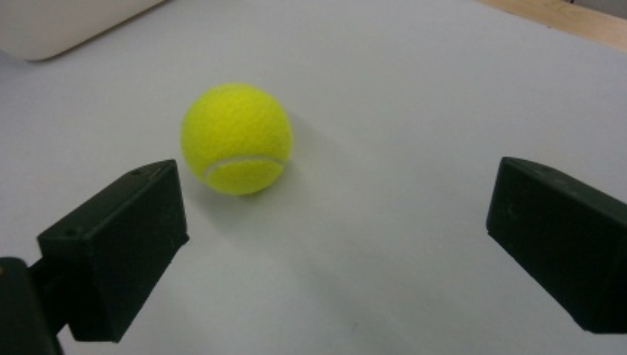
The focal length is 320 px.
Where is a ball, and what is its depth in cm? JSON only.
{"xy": [237, 136], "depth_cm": 16.8}
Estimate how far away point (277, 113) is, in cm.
18.4
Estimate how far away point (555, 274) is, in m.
0.072
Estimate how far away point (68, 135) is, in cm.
25.3
